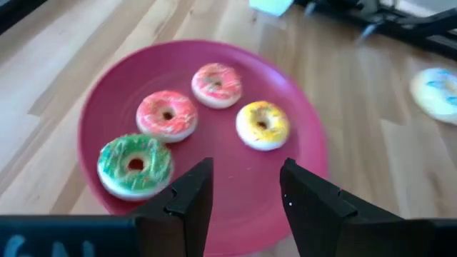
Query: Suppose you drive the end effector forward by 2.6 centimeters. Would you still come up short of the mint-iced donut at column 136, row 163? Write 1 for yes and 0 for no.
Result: 1
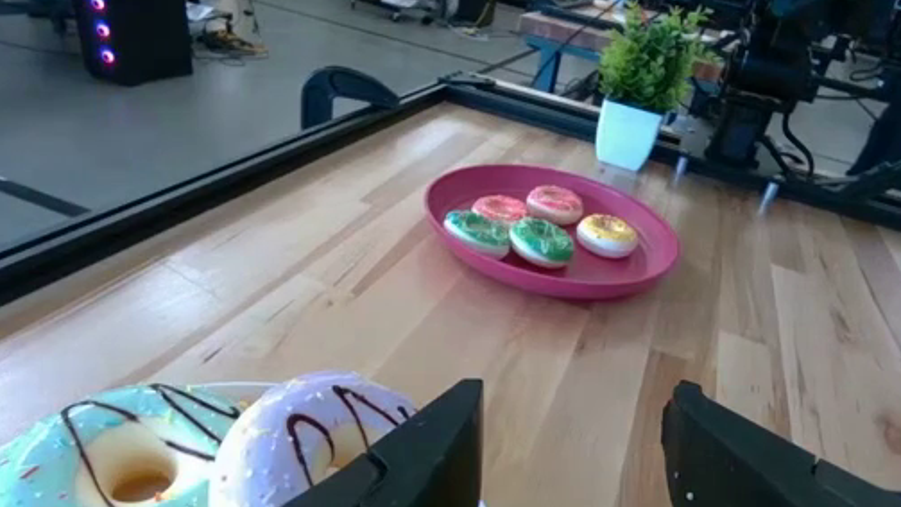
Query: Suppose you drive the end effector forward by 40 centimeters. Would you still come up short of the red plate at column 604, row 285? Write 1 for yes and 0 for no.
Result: 0
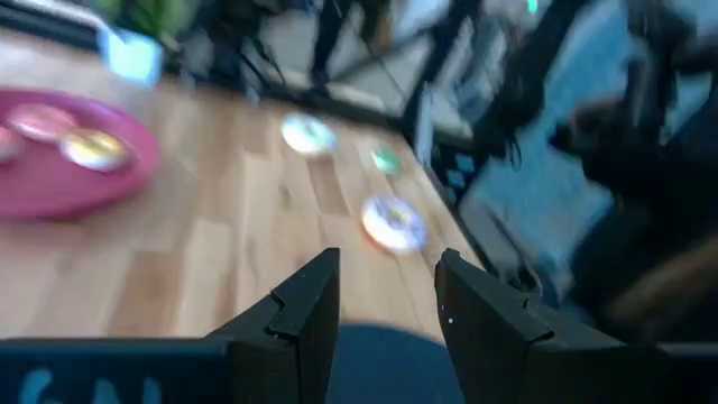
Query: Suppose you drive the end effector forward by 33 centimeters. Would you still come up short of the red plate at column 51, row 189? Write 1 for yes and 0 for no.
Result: 0
